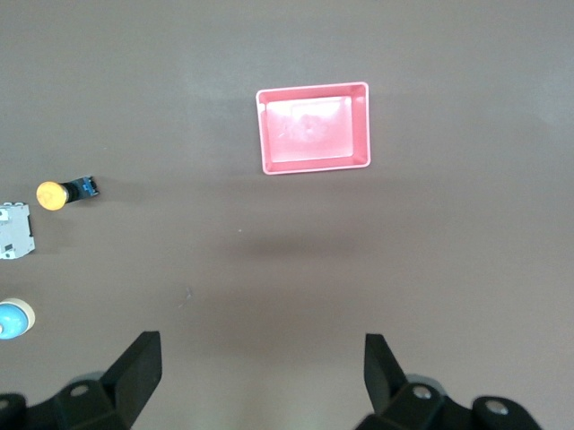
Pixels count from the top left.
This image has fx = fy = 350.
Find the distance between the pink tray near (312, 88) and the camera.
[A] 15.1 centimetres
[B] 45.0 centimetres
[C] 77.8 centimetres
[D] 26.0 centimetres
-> B
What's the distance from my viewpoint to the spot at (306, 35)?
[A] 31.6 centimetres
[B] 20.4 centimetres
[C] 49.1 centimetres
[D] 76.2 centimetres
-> C
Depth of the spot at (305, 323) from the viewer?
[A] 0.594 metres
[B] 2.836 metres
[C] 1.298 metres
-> A
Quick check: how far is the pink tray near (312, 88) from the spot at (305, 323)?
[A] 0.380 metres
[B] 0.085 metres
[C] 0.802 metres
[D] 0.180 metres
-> A
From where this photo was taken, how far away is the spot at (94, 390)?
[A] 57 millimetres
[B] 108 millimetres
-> B
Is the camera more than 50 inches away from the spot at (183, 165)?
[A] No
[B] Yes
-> A
